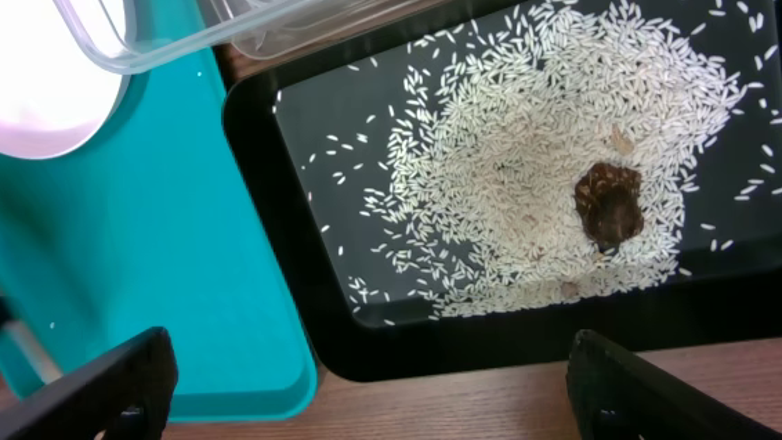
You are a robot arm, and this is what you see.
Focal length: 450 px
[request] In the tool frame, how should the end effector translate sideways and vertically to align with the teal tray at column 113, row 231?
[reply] 18.9cm left, 9.4cm down
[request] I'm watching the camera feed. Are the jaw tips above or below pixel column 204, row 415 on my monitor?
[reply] above
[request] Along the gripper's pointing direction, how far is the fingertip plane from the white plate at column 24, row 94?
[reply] ~22.9cm
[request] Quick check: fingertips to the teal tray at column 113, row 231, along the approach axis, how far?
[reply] ~21.2cm
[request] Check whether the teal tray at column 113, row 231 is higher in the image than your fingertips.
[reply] yes
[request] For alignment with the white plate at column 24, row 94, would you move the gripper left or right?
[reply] left
